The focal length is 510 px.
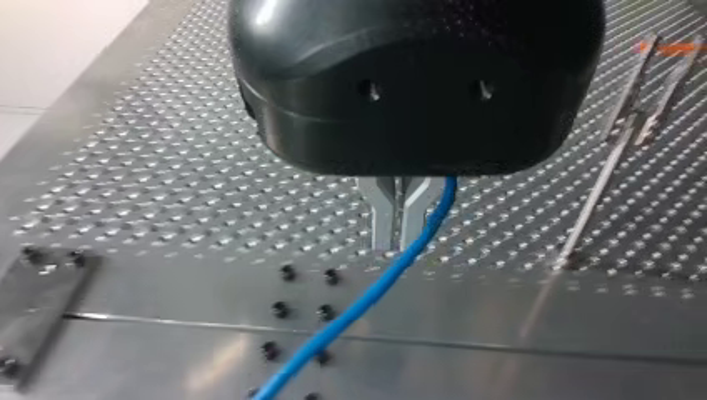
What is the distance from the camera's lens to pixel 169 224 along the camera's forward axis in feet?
1.23

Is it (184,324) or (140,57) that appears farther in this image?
(140,57)

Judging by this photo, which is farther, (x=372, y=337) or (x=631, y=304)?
(x=631, y=304)

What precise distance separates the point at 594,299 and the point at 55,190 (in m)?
0.41

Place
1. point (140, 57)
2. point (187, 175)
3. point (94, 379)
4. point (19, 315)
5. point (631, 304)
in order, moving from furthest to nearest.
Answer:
point (140, 57)
point (187, 175)
point (631, 304)
point (19, 315)
point (94, 379)

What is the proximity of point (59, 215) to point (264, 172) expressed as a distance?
0.506 feet

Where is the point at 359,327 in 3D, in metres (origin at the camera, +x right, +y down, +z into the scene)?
(0.000, 0.070, 0.318)

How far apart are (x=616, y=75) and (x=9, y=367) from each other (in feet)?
2.06

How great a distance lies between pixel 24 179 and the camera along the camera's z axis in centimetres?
40.2

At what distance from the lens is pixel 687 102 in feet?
1.80

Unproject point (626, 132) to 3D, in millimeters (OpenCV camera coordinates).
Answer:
(155, -48, 296)

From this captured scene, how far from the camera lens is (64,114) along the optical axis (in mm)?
472

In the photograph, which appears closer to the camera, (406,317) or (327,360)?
(327,360)

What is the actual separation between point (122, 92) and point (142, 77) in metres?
0.03

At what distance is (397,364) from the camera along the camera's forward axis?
0.987 feet

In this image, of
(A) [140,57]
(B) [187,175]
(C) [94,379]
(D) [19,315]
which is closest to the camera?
(C) [94,379]

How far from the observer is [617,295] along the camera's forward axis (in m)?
0.35

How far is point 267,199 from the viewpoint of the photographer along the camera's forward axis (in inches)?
15.81

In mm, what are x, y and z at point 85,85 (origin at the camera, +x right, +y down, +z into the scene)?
(-274, -130, 510)

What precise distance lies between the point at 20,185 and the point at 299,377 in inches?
10.96

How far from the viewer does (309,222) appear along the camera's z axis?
1.260ft

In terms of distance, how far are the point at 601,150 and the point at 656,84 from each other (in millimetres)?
175

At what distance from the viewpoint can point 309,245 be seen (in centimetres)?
36.7
